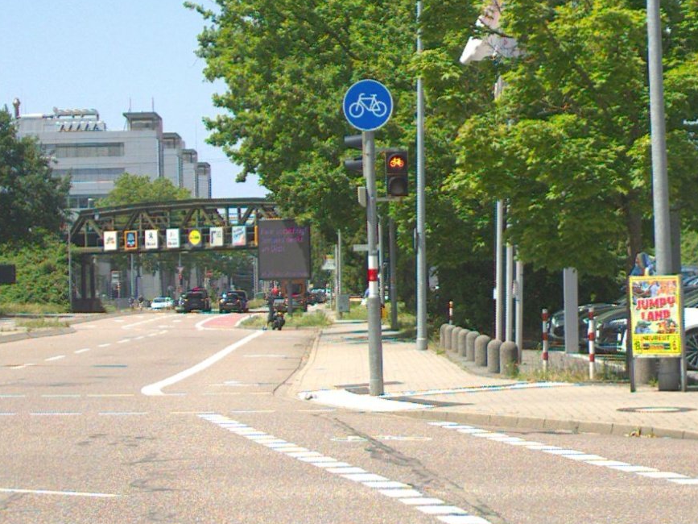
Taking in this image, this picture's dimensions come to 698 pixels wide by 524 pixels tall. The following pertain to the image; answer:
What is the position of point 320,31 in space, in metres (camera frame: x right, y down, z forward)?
(-0.68, -5.38, 65.07)

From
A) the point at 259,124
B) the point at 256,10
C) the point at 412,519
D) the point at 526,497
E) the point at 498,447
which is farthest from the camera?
the point at 259,124

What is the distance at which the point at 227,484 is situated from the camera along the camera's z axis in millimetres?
18853

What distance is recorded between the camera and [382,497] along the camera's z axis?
691 inches

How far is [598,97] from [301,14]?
34410 millimetres

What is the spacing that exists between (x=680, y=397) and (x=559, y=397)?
1.55 metres

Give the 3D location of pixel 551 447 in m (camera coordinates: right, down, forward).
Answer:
(1.67, 1.51, 22.65)

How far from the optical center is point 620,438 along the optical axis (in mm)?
23985

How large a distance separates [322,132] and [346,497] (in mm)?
50984

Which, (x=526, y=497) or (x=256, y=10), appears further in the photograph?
(x=256, y=10)

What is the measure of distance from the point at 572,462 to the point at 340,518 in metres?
4.88

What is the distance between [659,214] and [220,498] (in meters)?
17.5

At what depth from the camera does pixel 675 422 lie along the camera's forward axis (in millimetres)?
25223

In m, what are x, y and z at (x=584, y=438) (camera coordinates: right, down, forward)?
(2.05, 1.53, 23.98)

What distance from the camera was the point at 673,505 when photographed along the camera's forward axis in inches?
658

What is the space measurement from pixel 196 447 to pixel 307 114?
44184mm

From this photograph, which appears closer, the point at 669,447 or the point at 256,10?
the point at 669,447

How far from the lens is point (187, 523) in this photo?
622 inches

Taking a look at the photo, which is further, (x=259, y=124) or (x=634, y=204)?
(x=259, y=124)

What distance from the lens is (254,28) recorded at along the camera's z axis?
68.5 meters

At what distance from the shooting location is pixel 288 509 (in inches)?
661

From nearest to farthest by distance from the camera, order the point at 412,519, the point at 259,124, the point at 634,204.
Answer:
1. the point at 412,519
2. the point at 634,204
3. the point at 259,124

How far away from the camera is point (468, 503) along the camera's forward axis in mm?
17036
